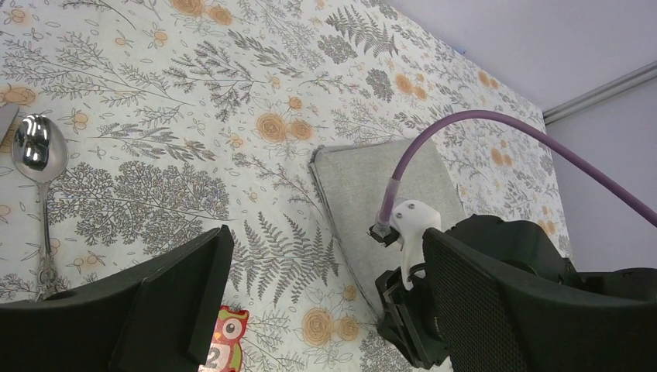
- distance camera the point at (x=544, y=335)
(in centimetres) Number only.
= 6.4
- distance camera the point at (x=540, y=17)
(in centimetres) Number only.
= 64.6
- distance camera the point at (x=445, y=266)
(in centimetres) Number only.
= 12.0
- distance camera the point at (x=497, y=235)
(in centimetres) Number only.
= 21.1
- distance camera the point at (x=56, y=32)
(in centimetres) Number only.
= 31.2
